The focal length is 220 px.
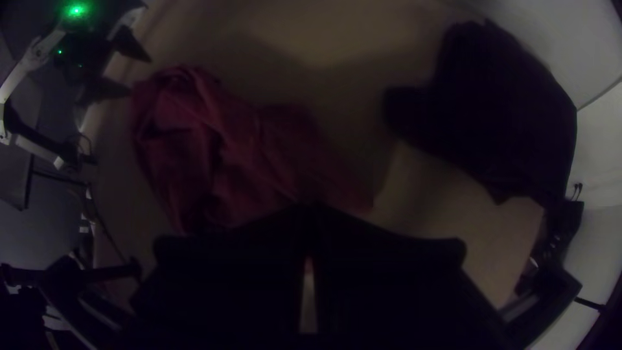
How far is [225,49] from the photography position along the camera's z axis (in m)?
0.36

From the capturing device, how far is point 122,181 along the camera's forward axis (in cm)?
36.6

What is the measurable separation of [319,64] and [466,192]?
10.65 inches

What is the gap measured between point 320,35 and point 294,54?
0.05 m

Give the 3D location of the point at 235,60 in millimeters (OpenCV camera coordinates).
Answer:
(-133, -153, 352)

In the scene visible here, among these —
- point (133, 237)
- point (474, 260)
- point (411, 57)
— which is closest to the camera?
point (474, 260)

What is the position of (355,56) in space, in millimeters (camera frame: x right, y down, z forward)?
(64, -136, 303)

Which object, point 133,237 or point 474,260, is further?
point 133,237

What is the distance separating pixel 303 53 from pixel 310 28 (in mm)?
54

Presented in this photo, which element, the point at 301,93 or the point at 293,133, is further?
the point at 301,93

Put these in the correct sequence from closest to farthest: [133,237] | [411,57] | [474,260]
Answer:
[474,260]
[411,57]
[133,237]

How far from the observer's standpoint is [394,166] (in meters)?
0.26

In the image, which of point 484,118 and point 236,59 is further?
point 236,59

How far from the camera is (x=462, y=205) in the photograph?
0.23 m

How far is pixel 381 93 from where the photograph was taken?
282mm

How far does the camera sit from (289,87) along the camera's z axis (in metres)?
0.31

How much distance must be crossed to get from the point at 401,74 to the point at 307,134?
0.526 feet

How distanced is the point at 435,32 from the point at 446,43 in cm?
3.1

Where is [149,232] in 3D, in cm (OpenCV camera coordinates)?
(-30.8, 16.0, 32.0)

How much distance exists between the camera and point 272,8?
36.5 centimetres

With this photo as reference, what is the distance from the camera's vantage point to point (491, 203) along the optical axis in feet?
0.71

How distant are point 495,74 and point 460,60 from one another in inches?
2.23

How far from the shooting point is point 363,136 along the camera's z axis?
0.28m
